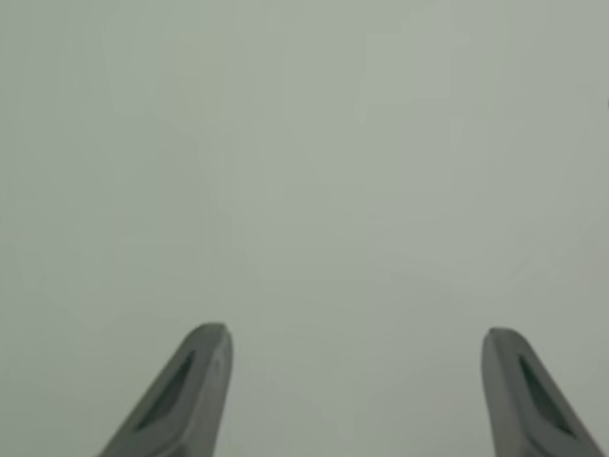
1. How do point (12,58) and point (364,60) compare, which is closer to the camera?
The nearer one is point (364,60).
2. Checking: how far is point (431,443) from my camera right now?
That's 66.6cm.
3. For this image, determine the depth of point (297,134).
Looks like 63.8cm.
